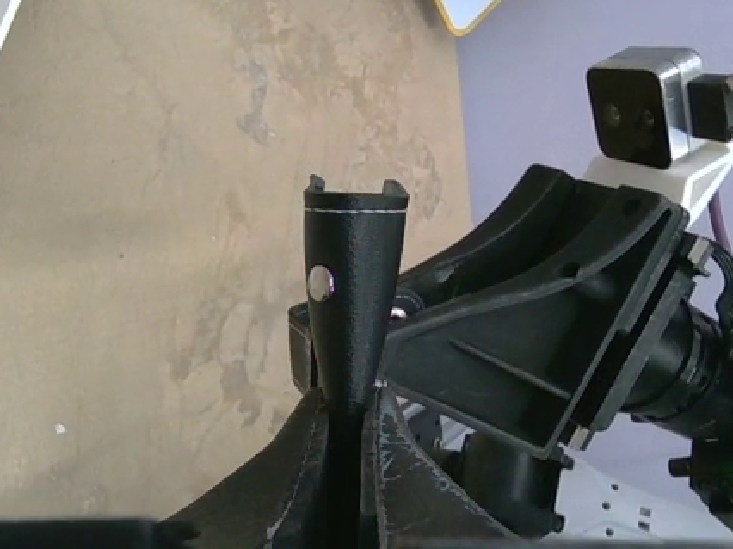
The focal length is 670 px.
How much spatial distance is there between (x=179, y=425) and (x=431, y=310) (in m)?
0.233

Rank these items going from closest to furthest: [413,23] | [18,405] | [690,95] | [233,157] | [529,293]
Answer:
[529,293] → [690,95] → [18,405] → [233,157] → [413,23]

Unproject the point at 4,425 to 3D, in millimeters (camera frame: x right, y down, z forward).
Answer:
(-164, 69, 306)

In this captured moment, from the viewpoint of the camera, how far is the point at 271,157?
0.469 meters

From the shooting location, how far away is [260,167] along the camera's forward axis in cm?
46.0

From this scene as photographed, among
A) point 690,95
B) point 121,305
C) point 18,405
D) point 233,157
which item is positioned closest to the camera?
point 690,95

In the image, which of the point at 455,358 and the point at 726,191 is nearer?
the point at 455,358

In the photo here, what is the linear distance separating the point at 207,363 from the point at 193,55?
187 millimetres

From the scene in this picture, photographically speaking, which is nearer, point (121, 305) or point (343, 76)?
point (121, 305)

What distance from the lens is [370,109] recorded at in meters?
0.582

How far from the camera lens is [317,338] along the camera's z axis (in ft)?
0.405

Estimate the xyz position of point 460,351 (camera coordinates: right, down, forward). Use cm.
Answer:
(3.1, 2.6, 21.9)

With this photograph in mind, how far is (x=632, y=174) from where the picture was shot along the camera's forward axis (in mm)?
265

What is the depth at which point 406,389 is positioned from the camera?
21.8 cm

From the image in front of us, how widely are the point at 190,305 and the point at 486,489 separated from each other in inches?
9.77

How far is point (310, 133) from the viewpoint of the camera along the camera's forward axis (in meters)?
0.510

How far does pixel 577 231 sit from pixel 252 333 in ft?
0.843

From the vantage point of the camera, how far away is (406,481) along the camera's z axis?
0.293 ft

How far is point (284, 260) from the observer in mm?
479

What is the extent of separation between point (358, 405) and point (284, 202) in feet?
1.215

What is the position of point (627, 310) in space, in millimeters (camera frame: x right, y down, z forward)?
(88, 12, 224)

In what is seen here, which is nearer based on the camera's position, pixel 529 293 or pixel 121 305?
pixel 529 293

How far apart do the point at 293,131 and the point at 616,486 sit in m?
0.355
